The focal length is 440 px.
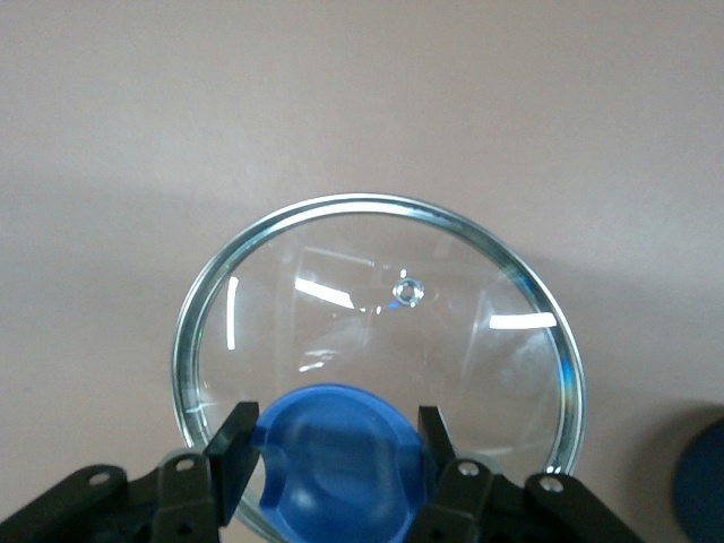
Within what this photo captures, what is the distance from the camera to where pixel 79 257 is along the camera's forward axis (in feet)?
1.355

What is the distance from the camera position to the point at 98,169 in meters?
0.402

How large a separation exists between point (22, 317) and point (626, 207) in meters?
0.574

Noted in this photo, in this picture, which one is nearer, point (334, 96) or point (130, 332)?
point (334, 96)

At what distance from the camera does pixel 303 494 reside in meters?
0.141

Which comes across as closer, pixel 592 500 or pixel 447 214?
pixel 592 500

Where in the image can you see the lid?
(379, 328)

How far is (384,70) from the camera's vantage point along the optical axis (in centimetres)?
37.9

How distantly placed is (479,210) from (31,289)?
16.95 inches

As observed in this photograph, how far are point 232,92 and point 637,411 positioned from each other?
0.470 metres

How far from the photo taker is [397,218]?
0.175m

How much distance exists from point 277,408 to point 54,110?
410 mm

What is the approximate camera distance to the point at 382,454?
14.0 centimetres

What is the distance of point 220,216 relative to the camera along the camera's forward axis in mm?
401

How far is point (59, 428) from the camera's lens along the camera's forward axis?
43.6 centimetres

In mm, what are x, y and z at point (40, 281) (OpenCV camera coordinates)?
(-313, 5, 418)

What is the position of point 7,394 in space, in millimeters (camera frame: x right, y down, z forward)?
(-357, 118, 434)

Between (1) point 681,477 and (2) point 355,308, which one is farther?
(1) point 681,477
